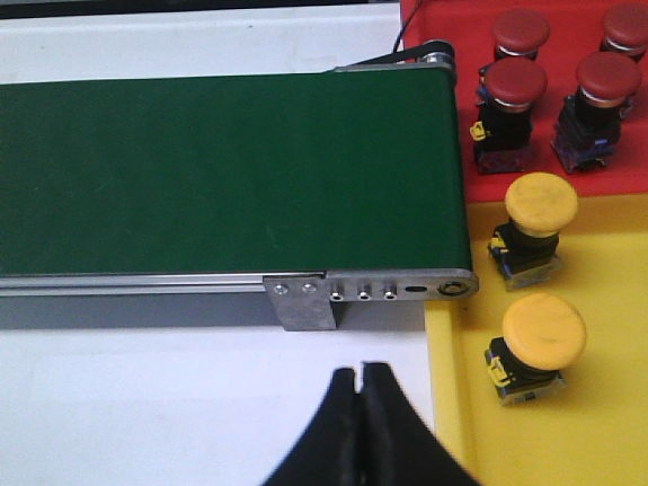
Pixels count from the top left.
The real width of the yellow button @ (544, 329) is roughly 0.037 metres.
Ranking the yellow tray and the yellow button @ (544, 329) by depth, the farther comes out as the yellow tray.
